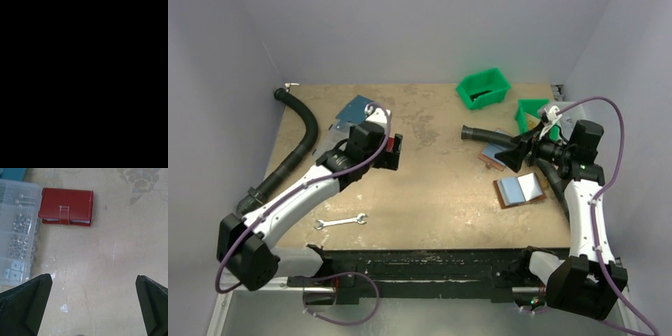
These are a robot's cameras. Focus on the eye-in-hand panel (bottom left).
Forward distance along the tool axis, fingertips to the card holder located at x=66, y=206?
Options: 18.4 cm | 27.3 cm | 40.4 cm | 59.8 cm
18.4 cm
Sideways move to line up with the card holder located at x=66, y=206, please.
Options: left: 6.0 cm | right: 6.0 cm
left: 6.0 cm
